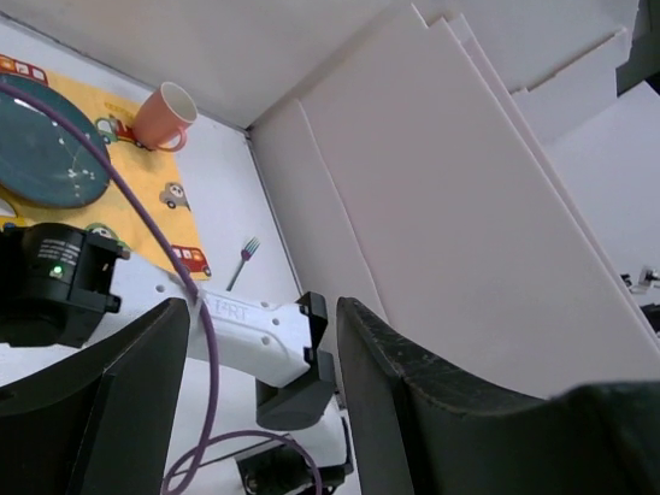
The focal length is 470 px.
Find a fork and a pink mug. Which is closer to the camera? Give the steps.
Fork: at (254, 243), depth: about 97.0 cm
Pink mug: at (166, 115), depth: about 79.0 cm
Compare the depths: 79.0 < 97.0
Closer: pink mug
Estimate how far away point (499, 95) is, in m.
0.928
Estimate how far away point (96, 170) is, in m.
0.703
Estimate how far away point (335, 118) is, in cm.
110.9
